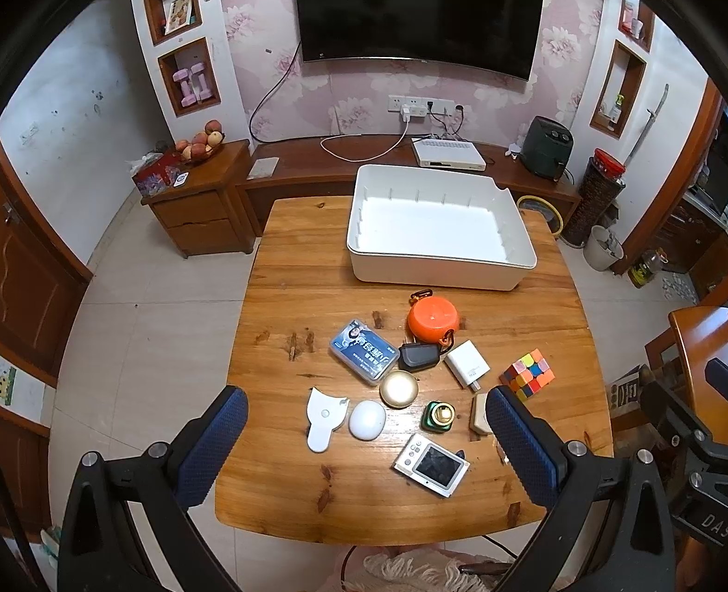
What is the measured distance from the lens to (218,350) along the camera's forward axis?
1093 mm

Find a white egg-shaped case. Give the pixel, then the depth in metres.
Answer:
[367, 420], 0.345 metres

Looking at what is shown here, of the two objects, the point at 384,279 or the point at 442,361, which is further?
the point at 384,279

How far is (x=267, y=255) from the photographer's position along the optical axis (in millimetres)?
518

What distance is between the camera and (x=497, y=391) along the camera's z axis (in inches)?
3.85

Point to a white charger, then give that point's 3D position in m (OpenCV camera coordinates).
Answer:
(466, 362), at (0.144, 0.093, 0.377)

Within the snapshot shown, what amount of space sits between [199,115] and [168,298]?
961 millimetres

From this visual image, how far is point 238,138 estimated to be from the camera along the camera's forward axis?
1209 millimetres

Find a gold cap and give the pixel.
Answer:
(438,416)

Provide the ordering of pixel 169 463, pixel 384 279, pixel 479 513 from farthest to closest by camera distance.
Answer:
pixel 384 279, pixel 479 513, pixel 169 463

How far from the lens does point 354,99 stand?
1.161m

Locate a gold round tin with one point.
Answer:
(399, 389)

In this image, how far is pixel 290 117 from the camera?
123.1 centimetres

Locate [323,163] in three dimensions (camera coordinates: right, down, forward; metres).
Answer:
(-0.181, -0.600, 1.187)

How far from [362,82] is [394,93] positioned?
168 mm

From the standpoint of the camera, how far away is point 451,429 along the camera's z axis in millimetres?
352

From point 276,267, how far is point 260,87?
1175 millimetres

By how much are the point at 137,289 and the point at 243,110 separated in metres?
1.152

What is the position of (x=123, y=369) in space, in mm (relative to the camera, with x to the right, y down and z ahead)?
(-1209, 355, 1017)

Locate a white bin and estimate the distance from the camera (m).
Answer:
(439,228), 0.548 m

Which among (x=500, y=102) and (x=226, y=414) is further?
(x=500, y=102)

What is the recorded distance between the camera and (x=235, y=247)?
1.357 m

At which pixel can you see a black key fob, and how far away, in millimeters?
(418, 357), 387 millimeters
